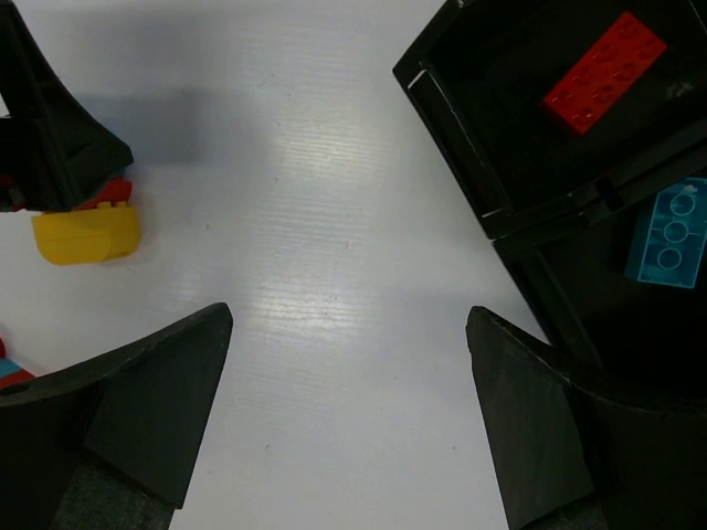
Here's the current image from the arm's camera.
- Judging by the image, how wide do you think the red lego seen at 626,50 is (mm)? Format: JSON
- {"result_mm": 32}
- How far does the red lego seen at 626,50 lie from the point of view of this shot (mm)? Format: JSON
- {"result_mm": 242}
